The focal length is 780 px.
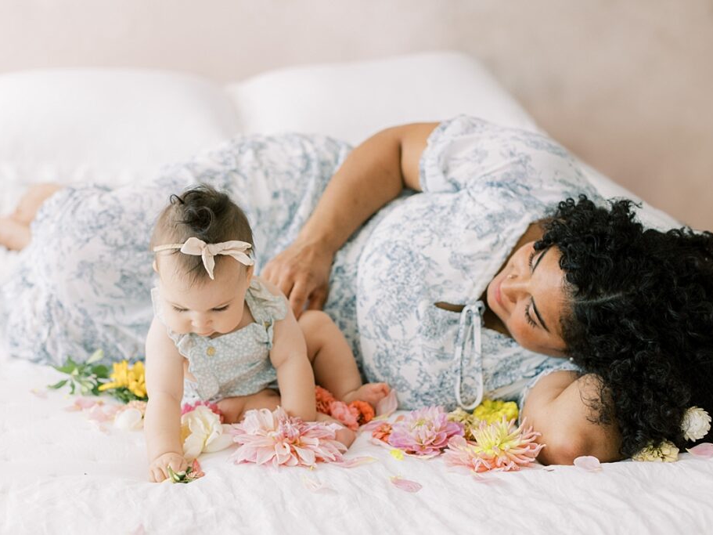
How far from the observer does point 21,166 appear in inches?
76.6

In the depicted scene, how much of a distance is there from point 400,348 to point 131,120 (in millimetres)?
1077

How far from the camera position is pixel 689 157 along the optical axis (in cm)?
260

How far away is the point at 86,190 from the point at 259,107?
719mm

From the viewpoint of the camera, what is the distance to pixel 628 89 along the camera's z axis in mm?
2561

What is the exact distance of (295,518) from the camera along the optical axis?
0.95m

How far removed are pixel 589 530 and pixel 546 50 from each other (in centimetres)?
191

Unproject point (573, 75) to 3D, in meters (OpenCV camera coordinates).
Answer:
(0.70, -0.62, 2.56)

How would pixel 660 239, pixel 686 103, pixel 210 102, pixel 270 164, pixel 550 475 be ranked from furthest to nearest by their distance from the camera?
1. pixel 686 103
2. pixel 210 102
3. pixel 270 164
4. pixel 660 239
5. pixel 550 475

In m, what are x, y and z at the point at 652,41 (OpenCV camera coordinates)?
(0.95, -0.72, 2.51)

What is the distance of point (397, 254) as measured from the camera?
140 centimetres

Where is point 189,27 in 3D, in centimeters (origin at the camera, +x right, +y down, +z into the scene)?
(-52, -74, 242)

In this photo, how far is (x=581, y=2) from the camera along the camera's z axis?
8.16ft

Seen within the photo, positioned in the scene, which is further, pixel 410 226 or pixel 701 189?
pixel 701 189

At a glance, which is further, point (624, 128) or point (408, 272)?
point (624, 128)

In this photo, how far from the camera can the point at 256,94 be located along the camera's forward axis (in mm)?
2249

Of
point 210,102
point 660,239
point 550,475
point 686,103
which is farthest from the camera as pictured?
point 686,103

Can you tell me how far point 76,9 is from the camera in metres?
2.35

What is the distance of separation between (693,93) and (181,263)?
209cm

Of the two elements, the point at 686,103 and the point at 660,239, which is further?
the point at 686,103

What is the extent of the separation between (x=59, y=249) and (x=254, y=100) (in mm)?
923

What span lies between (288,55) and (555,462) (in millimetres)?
1707

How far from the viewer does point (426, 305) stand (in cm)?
135
